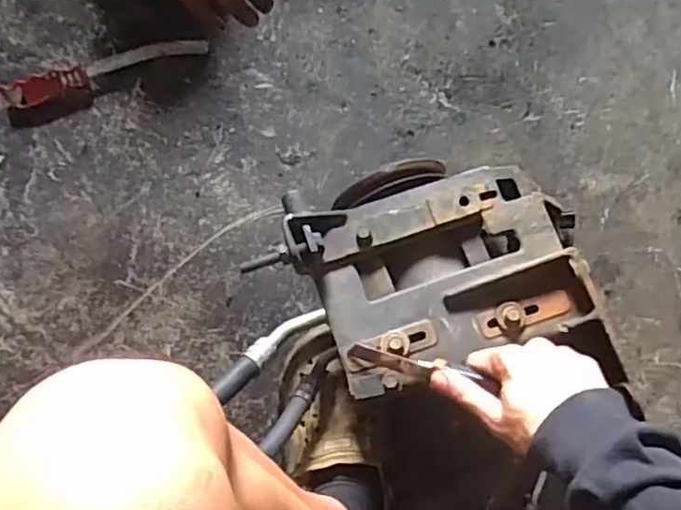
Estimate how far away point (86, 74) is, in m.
0.711
